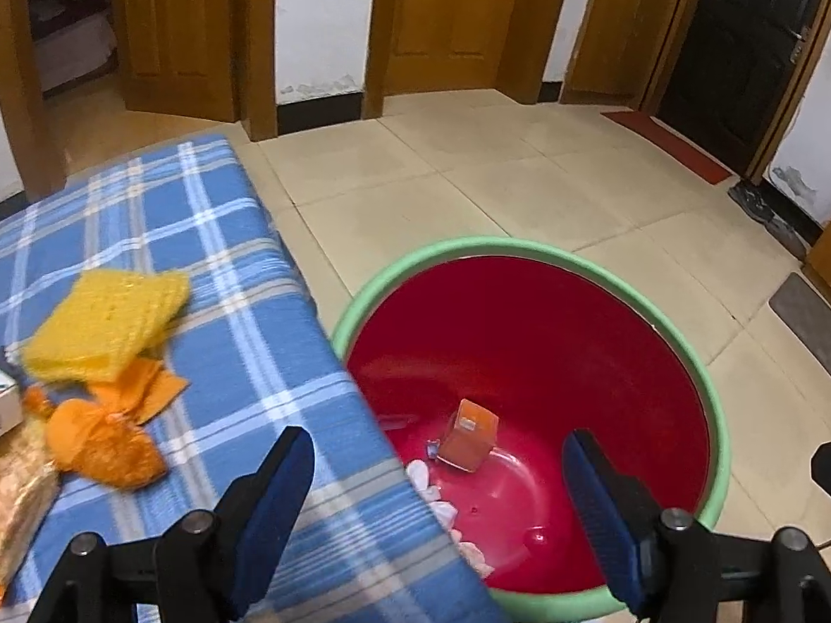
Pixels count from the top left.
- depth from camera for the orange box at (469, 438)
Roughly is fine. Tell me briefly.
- Roughly 16 inches.
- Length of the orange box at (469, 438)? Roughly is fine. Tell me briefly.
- About 3 inches, I think.
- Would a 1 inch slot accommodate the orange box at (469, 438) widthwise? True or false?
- false
